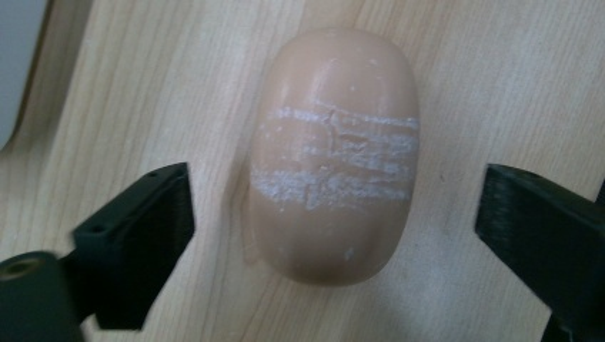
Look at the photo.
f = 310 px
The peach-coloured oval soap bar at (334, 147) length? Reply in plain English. 8.7cm.
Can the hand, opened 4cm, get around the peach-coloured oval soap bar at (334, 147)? No.
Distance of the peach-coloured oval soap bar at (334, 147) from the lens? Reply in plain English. 9.8cm from the camera.
